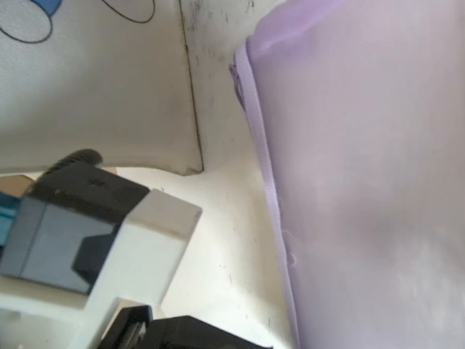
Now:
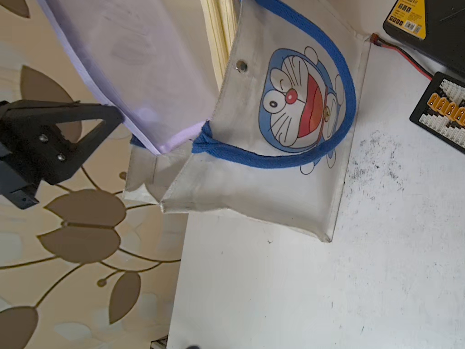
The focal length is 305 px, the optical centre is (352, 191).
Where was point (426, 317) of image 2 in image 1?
[352, 307]
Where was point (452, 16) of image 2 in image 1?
out of view
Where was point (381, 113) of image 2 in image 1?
out of view
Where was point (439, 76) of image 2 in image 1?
out of view
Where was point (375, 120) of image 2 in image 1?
out of view
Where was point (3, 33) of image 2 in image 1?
out of view
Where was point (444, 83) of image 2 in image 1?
out of view
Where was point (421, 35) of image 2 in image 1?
out of view
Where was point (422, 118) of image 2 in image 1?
out of view
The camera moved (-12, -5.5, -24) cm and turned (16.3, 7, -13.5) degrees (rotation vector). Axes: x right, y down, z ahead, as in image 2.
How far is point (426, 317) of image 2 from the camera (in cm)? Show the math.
Same point in image 1: (352, 307)
Lens distortion: small, but non-square pixels can throw off triangulation
Depth by eye: about 36.1 cm
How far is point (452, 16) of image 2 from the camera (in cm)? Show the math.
Same point in image 1: out of view, so can't triangulate
Depth by eye: about 37.5 cm
